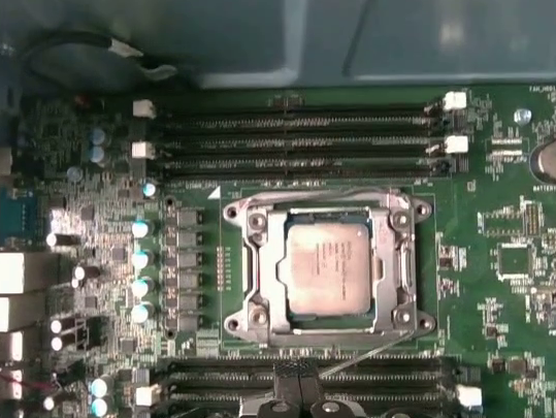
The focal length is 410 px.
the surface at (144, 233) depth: 19.8 centimeters.
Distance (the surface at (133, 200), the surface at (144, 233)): 2.0 centimeters.
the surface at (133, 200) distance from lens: 20.7 centimeters.
